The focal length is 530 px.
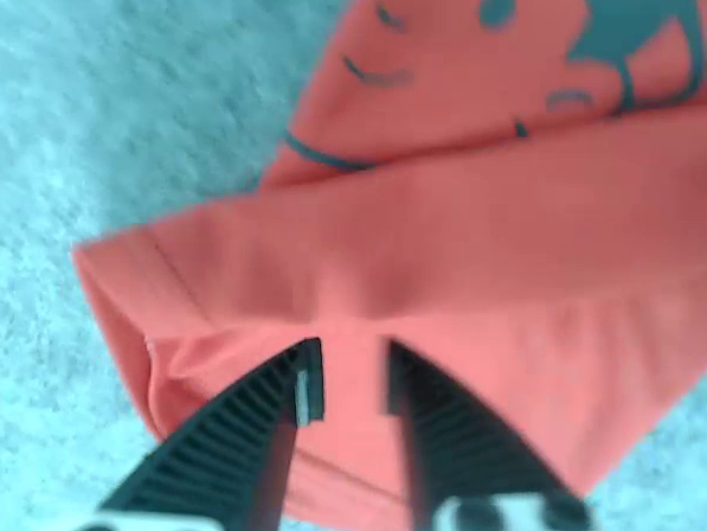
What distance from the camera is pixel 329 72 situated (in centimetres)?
13.2

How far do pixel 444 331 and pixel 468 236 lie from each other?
2.9 centimetres

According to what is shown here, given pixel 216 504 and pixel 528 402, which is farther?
pixel 528 402

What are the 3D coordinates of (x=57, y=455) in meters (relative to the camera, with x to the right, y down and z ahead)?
(-0.103, 0.066, 0.188)

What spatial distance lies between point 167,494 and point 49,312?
11.1cm

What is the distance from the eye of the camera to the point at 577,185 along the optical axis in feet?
0.405

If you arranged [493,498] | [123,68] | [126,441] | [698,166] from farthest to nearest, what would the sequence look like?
[126,441] > [123,68] > [698,166] > [493,498]

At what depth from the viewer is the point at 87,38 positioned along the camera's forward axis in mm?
141

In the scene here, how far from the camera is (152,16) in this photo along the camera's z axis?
138 millimetres

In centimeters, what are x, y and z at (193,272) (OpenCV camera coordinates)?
(-4.0, 0.2, 13.3)

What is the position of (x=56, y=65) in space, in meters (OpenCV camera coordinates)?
(-0.080, -0.054, 0.144)

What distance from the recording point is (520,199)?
0.125 meters

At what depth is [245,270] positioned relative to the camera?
0.436ft

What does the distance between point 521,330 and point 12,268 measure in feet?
0.498

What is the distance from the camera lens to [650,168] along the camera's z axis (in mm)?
121

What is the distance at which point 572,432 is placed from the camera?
152mm

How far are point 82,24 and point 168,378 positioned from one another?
0.319 ft

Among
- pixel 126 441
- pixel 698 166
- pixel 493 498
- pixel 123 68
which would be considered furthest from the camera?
pixel 126 441

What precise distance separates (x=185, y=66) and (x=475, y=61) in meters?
0.075

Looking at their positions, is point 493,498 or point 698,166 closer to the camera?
point 493,498

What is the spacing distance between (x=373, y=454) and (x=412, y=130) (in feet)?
0.336

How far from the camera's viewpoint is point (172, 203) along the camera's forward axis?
0.509ft
